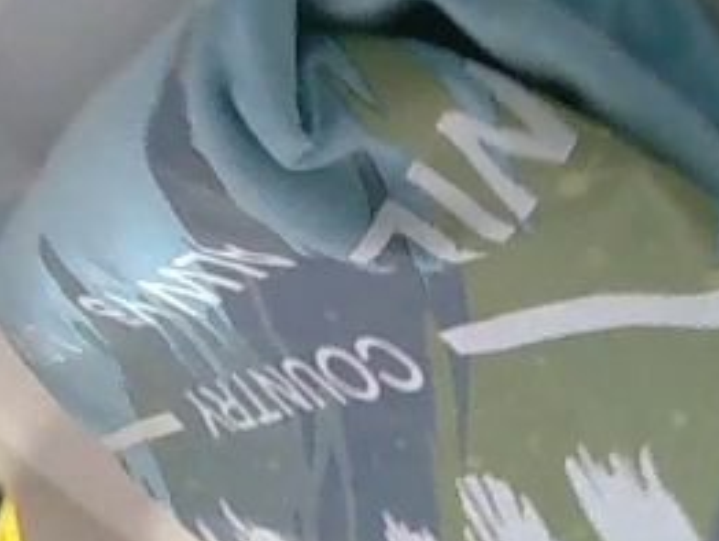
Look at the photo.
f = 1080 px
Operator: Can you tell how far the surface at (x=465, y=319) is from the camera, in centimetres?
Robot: 14 cm
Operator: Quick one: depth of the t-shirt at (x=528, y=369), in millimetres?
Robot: 144 mm
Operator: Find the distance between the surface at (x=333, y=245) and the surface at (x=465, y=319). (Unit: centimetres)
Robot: 2 cm
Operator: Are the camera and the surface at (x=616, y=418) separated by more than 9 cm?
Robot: yes
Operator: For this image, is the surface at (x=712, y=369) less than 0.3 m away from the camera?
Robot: yes
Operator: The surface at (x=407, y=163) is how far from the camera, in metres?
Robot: 0.12 m
